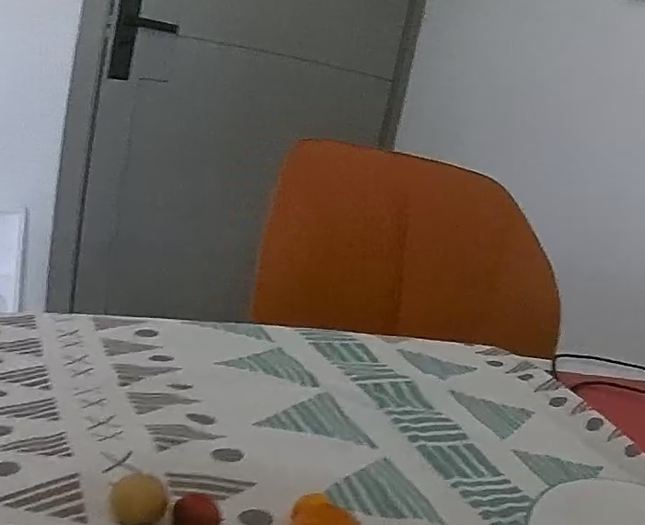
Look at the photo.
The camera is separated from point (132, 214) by 171.9 centimeters.
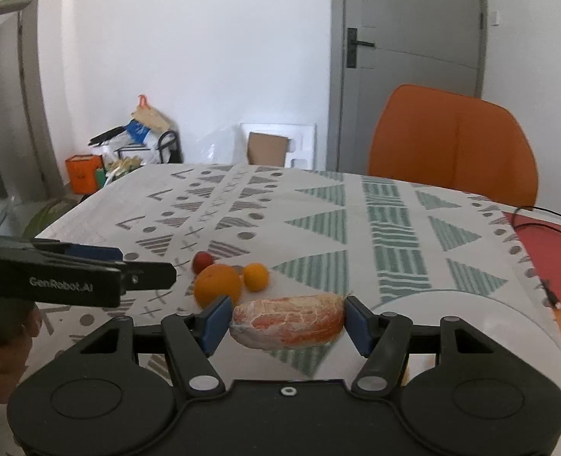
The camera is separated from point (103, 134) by 174.9 centimeters.
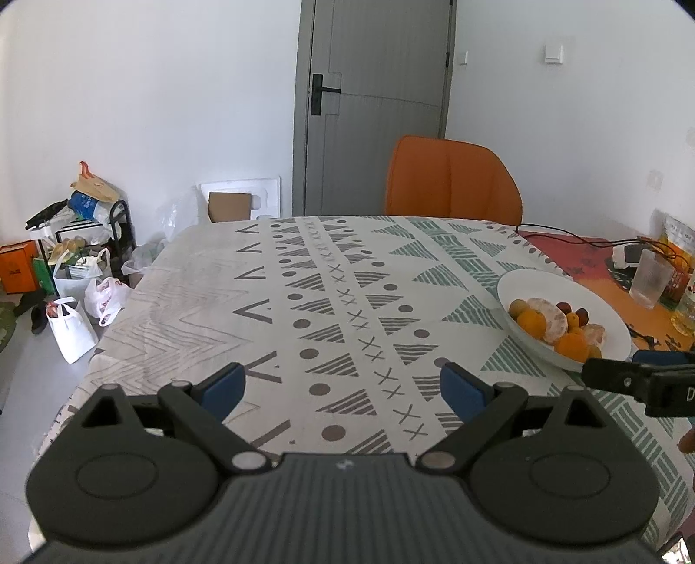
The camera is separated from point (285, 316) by 35.8 centimeters.
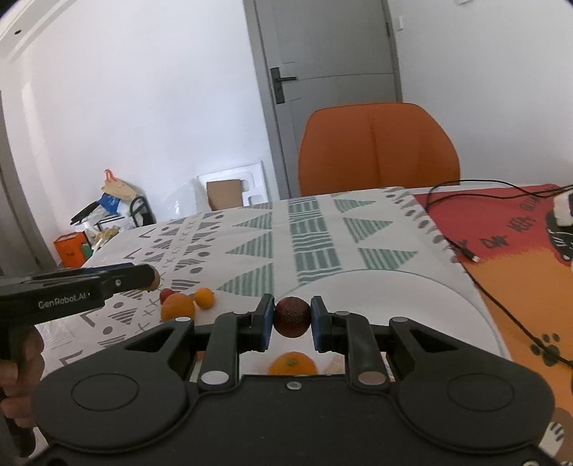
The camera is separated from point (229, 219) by 50.5 centimeters.
